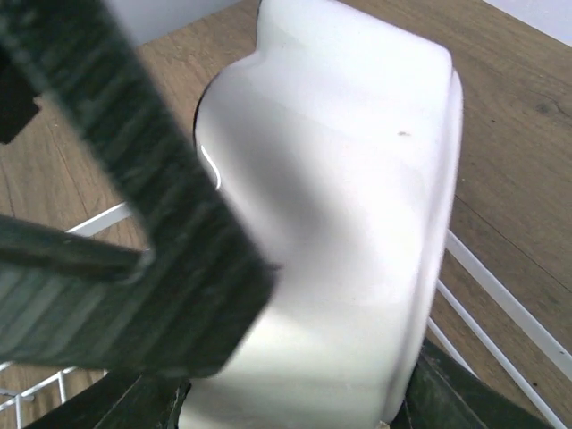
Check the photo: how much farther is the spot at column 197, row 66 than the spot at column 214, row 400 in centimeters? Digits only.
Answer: 34.8
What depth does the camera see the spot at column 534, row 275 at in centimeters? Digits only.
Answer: 25.4
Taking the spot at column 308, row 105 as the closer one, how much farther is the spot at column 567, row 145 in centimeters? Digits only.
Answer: 23.7
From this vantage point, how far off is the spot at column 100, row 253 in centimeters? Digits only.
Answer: 3.8
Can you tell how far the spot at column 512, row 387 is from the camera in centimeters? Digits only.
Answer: 22.1
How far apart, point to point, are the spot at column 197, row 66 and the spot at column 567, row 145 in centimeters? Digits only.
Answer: 39.6
